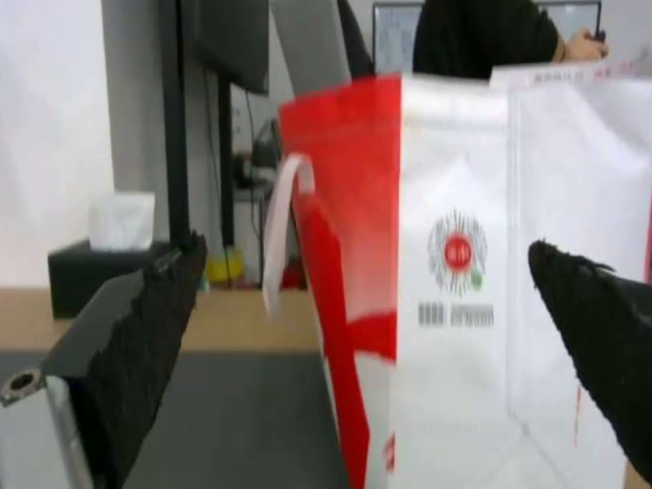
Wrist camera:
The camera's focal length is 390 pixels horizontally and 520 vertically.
<question>At what distance from the camera does the spot at pixel column 229, row 195 appear (meters)?</question>
<answer>Close to 1.56m.</answer>
<question>What is the distance between the camera and the spot at pixel column 562, row 95 (meters)?</question>
<answer>Estimated at 0.28m.</answer>
<question>At what distance from the camera does the spot at pixel column 630, row 3 appear (meters)?</question>
<answer>2.66m or so.</answer>
